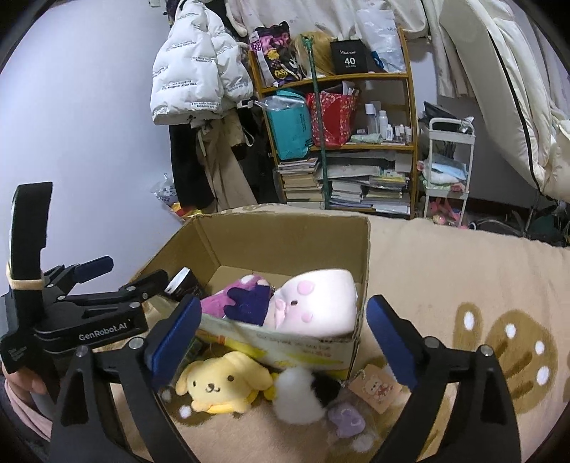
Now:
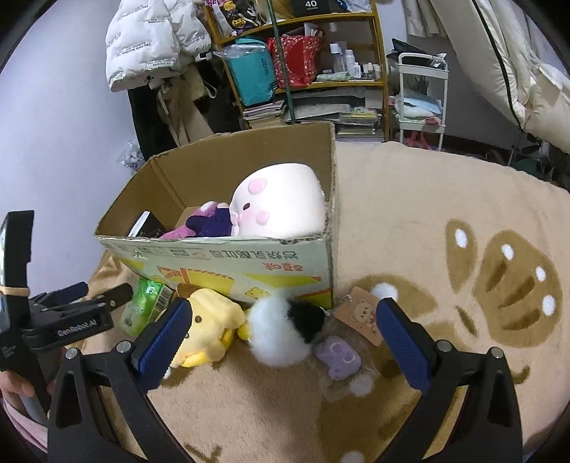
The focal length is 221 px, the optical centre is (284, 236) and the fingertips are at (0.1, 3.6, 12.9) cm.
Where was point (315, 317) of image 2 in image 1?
[332, 388]
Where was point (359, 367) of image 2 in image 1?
[363, 429]
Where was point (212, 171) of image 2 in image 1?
[253, 242]
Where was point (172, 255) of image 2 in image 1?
[217, 326]
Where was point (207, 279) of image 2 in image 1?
[243, 347]
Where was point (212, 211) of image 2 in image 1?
[252, 285]
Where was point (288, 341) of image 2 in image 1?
[306, 405]
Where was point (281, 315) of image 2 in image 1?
[305, 384]
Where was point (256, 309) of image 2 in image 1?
[283, 376]
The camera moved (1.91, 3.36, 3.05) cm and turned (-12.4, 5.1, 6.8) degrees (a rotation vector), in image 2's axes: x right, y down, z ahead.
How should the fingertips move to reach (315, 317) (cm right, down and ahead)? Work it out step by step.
In image 1: (332, 388)
Lens distortion: too large to triangulate
Depth: about 16.5 cm
Right of the camera: about 2.5 cm
Down from the camera: about 6.4 cm
From the fingertips = (right, down, depth) - fingertips = (2.5, 6.4, 16.5) - (0.1, 3.6, 12.9) = (2.4, 2.8, 3.6) cm
Between the fingers? no
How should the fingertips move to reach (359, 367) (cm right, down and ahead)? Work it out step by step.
In image 1: (363, 429)
Lens distortion: too large to triangulate
Depth: about 15.4 cm
Right of the camera: about 6.4 cm
Down from the camera: about 11.1 cm
From the fingertips = (right, down, depth) - fingertips = (6.4, 11.1, 15.4) - (0.1, 3.6, 12.9) = (6.3, 7.5, 2.5) cm
Between the fingers? no
